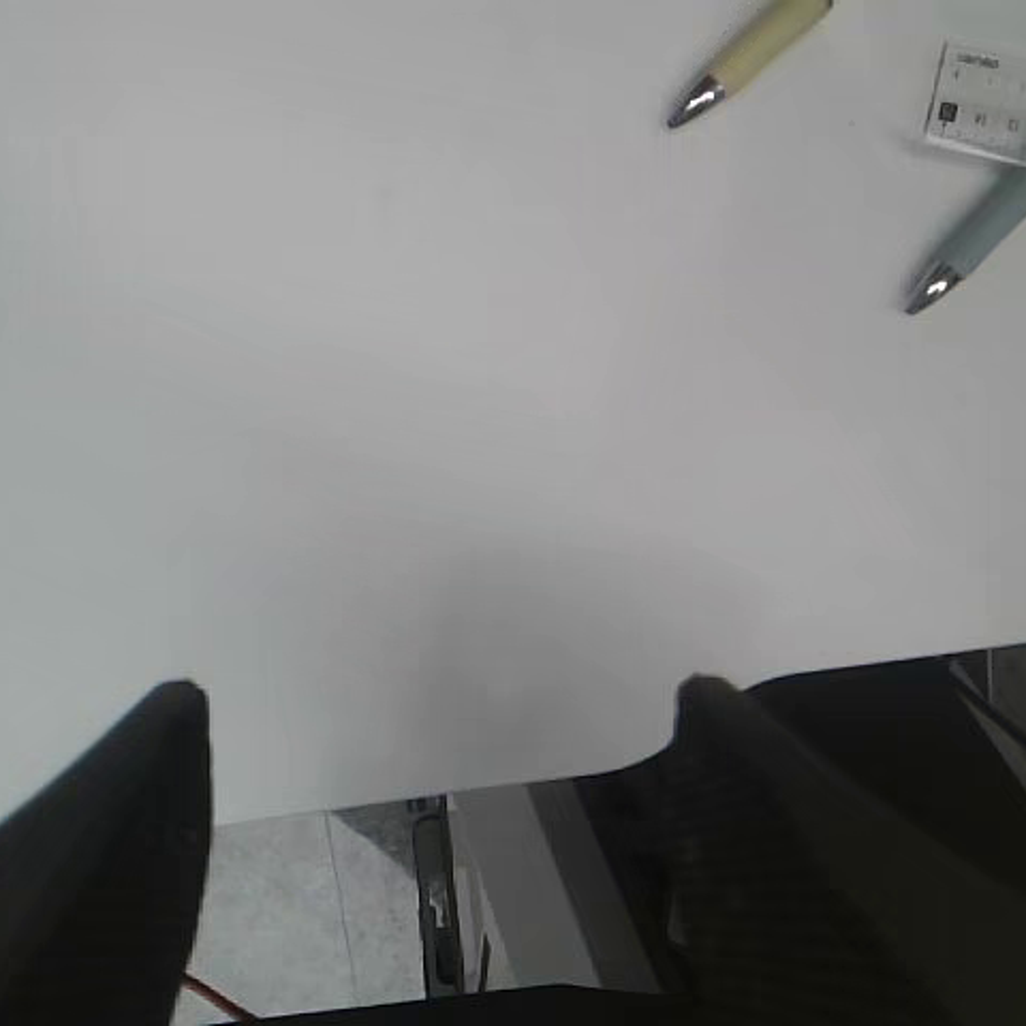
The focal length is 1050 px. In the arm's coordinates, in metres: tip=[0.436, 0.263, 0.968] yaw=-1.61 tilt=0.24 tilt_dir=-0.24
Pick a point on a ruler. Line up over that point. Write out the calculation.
Ruler: at (1009, 107)
Spot straight below the gripper: (398, 493)
Offset right in the image ≈ 0.182 m
Offset up in the image ≈ 0.118 m
Image right, in the arm's axes = (cos(yaw), sin(yaw)) = (cos(-1.61), sin(-1.61)) = (-0.039, -0.999)
Image up, in the arm's axes = (-sin(yaw), cos(yaw)) = (0.999, -0.039)
Move = offset right * image right + offset up * image up = 0.182 * (-0.039, -0.999) + 0.118 * (0.999, -0.039) = (0.111, -0.186) m
Target = tip + move = (0.436, 0.263) + (0.111, -0.186) = (0.547, 0.077) m
Length of the move = sqrt(0.111^2 + (-0.186)^2) = 0.217 m
Lined up before the move (within 0.02 m)? 0.217 >= 0.02, so no
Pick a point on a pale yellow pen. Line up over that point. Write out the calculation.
Pale yellow pen: at (768, 43)
Spot straight below the gripper: (398, 493)
Offset right in the image ≈ 0.105 m
Offset up in the image ≈ 0.132 m
Image right, in the arm's axes = (cos(yaw), sin(yaw)) = (cos(-1.61), sin(-1.61)) = (-0.039, -0.999)
Image up, in the arm's axes = (-sin(yaw), cos(yaw)) = (0.999, -0.039)
Move = offset right * image right + offset up * image up = 0.105 * (-0.039, -0.999) + 0.132 * (0.999, -0.039) = (0.128, -0.110) m
Target = tip + move = (0.436, 0.263) + (0.128, -0.110) = (0.564, 0.153) m
Length of the move = sqrt(0.128^2 + (-0.110)^2) = 0.169 m
Lined up before the move (within 0.02 m)? 0.169 >= 0.02, so no
